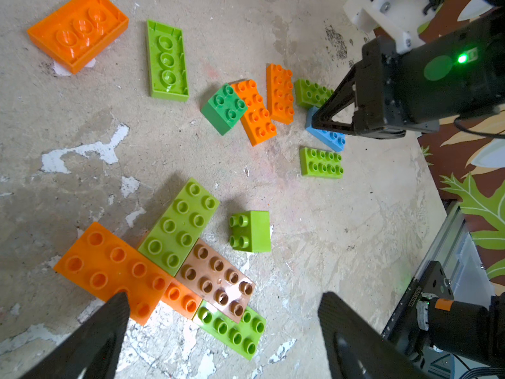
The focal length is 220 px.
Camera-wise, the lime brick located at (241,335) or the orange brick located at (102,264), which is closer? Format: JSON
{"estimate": "orange brick"}
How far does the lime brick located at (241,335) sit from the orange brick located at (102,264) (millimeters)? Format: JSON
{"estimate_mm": 119}
